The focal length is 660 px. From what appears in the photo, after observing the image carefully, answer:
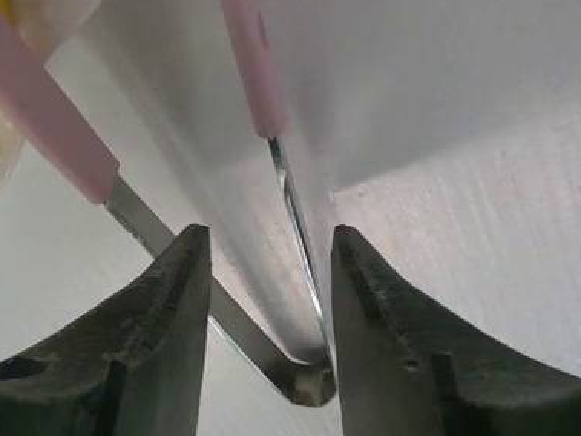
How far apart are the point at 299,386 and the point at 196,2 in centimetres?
11.0

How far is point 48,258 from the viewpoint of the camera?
0.589 ft

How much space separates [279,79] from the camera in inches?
5.82

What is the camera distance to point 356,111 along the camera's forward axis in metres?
0.151

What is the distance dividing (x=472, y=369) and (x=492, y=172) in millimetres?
89

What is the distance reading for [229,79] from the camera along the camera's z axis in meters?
0.149

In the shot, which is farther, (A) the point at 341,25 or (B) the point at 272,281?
(B) the point at 272,281

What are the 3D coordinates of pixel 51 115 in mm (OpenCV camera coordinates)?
(-44, -19, 119)

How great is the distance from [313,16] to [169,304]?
7.4 cm

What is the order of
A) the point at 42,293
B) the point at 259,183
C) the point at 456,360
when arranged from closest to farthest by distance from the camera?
the point at 456,360 < the point at 259,183 < the point at 42,293

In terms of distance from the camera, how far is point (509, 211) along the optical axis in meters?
0.160

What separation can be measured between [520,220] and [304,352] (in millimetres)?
69

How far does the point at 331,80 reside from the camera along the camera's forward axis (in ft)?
0.484

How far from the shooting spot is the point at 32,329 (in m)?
0.193

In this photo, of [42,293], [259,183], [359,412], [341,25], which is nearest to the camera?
[359,412]

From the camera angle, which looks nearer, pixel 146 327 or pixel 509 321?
pixel 146 327

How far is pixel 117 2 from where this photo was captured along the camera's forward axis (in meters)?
0.142

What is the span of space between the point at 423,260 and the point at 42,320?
109 millimetres

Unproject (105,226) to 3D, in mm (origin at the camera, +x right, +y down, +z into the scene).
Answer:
(-48, 2, 172)

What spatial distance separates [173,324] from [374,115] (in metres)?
0.079

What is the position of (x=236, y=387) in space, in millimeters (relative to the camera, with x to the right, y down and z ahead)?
(-16, 49, 197)

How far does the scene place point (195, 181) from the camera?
164 mm

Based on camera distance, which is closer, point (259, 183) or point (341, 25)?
point (341, 25)
